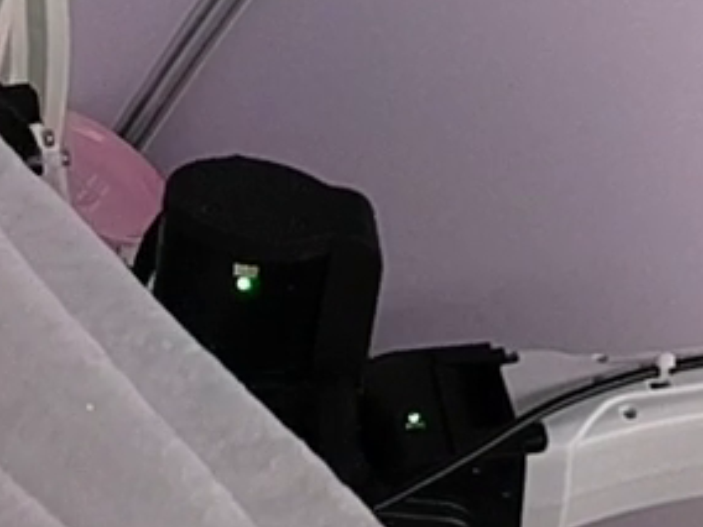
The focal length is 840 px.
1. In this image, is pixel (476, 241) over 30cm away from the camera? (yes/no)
yes
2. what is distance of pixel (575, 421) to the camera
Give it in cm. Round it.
around 29cm
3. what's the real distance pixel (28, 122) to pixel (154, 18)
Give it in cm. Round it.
around 58cm
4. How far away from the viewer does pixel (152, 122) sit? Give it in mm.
around 929mm
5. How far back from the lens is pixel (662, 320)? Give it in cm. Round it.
around 69cm
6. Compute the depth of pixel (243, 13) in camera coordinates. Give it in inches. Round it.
around 35in
